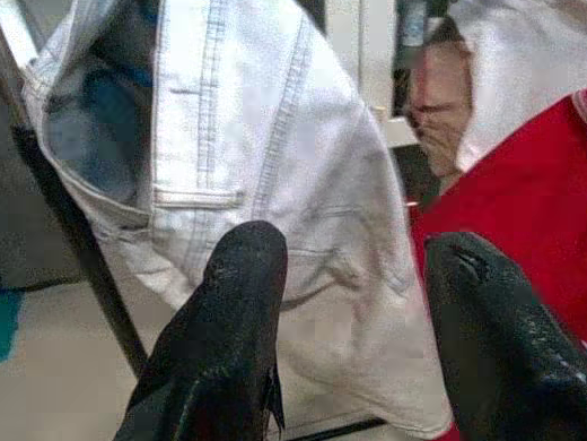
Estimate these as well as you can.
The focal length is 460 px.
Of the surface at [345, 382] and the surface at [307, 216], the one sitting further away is the surface at [345, 382].
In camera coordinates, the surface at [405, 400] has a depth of 408 millimeters.
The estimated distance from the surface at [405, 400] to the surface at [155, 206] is 282 millimeters.
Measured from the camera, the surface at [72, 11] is 276 millimeters away.
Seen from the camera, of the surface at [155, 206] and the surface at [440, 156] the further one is the surface at [440, 156].
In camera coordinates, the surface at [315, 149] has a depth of 261 millimeters.
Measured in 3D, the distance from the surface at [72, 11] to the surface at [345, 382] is 369 millimeters.
